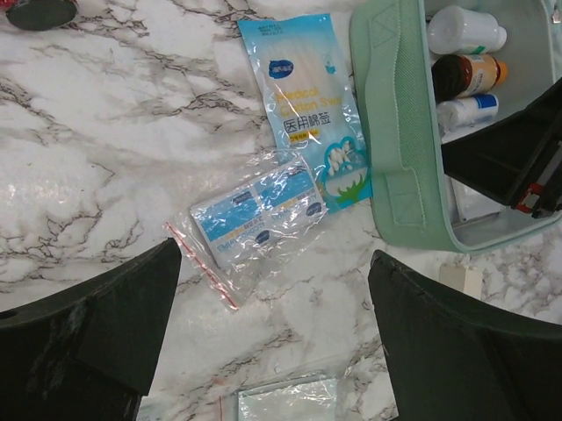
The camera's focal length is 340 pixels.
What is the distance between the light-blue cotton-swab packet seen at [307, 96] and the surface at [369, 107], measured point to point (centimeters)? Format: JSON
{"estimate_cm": 5.5}
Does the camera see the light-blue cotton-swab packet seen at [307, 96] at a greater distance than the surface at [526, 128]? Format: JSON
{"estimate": true}
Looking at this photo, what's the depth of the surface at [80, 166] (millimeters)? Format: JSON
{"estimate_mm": 220}
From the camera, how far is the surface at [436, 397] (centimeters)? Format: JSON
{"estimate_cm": 8.4}
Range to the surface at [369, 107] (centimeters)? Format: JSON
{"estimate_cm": 30.4}
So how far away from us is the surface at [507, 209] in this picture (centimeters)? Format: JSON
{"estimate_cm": 41.9}
